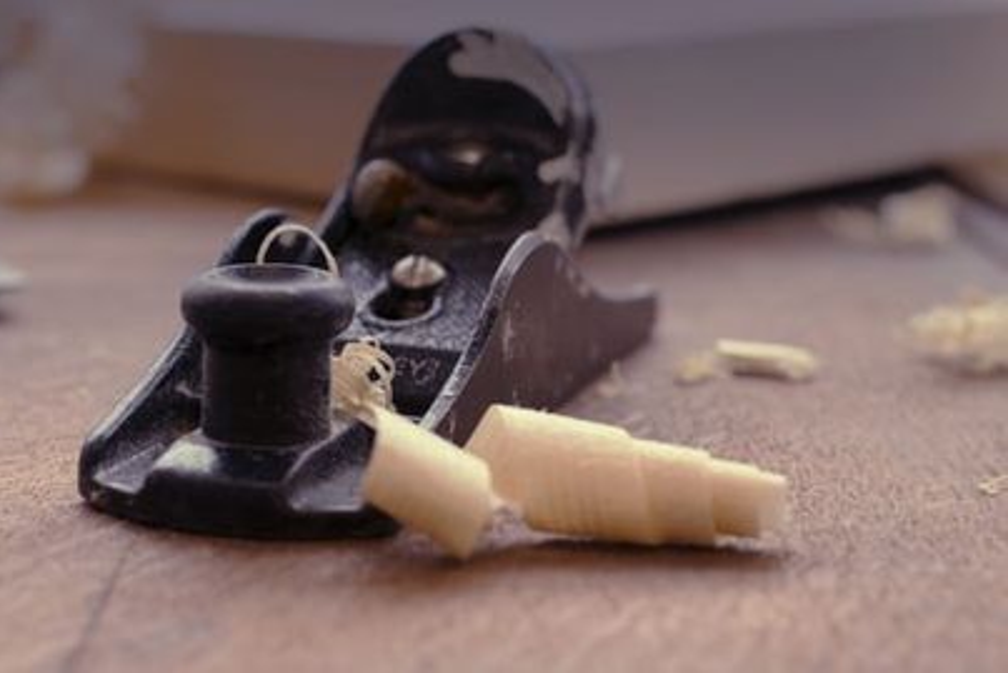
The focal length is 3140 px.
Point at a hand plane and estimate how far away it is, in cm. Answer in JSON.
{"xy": [401, 283], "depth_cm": 58.8}
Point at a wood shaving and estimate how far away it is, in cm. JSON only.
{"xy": [564, 481], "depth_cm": 51.4}
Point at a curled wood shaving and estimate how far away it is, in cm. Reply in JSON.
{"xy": [766, 361], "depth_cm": 63.6}
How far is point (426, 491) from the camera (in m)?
0.501
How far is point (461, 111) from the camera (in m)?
0.637
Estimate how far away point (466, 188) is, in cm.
62.8
